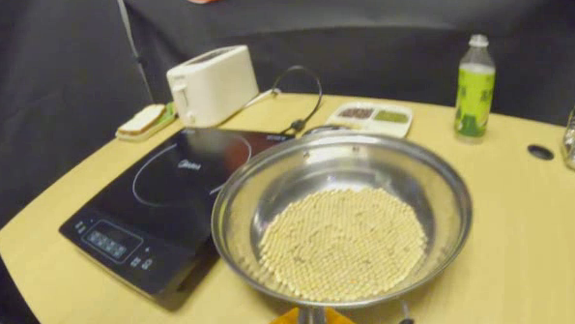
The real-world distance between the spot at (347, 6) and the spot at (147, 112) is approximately 617 mm.
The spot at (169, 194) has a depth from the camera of 399 mm.
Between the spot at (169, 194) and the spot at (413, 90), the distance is 664 mm.
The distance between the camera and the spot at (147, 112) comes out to 770 mm.
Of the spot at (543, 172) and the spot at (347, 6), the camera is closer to the spot at (543, 172).
